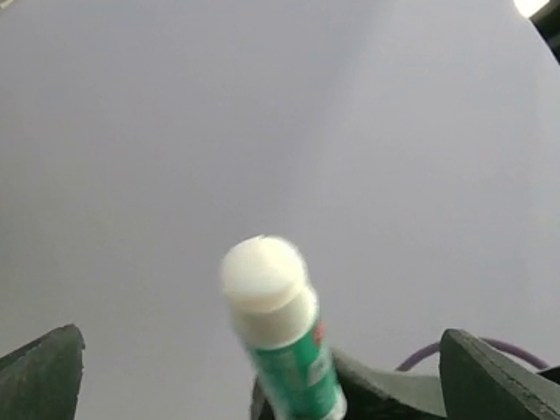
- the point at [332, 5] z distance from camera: 0.821 m
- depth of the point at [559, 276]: 0.795 m
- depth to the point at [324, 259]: 0.813 m
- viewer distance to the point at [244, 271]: 0.124 m
